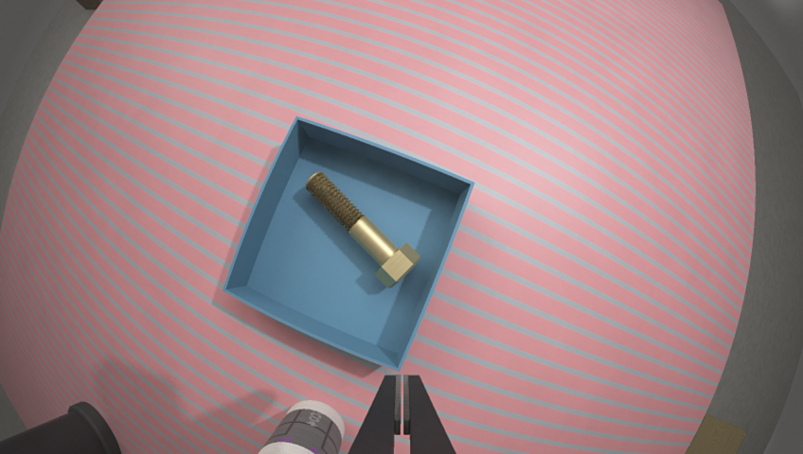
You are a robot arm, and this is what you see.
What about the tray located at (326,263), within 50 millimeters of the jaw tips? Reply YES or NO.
NO
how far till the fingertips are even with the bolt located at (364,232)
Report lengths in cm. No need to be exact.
10 centimeters
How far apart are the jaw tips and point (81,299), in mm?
351 millimeters
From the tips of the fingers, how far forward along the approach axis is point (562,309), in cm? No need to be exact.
11 centimeters
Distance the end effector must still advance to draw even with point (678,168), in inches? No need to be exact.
5 inches
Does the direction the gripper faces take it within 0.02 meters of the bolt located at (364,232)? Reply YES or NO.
NO
